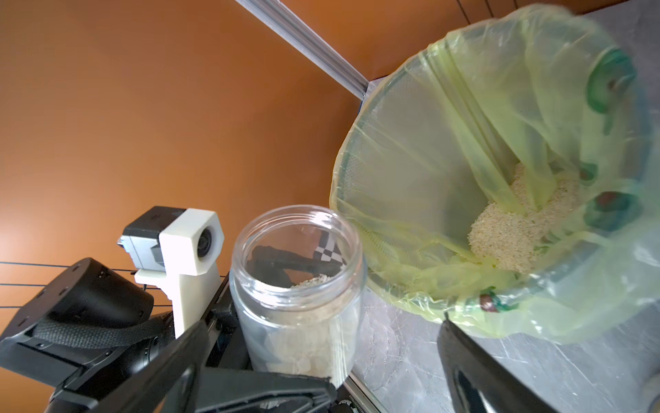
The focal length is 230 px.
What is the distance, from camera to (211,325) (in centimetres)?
16.1

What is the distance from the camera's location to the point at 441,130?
0.960ft

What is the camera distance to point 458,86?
0.792ft

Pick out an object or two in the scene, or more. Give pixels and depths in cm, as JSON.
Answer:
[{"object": "green bag", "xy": [410, 161], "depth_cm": 31.8}]

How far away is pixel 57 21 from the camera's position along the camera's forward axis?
1.253 ft

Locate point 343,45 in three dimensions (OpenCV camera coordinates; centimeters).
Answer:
(5.7, -39.9, 63.5)

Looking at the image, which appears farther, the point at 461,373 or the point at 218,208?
the point at 218,208

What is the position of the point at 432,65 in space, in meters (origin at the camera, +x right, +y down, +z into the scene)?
(0.116, -0.133, 0.243)

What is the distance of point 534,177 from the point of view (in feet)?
0.976

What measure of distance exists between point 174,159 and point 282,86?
0.320 metres

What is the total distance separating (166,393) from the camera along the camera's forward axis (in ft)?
0.238

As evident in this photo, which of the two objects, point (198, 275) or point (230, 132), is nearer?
point (198, 275)

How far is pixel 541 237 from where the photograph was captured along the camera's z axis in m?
0.310

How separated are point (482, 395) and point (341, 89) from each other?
2.532ft

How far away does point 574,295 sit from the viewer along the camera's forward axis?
0.130 metres

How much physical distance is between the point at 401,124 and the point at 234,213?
18.41 inches

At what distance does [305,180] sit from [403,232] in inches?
17.31

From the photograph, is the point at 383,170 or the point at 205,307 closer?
the point at 205,307
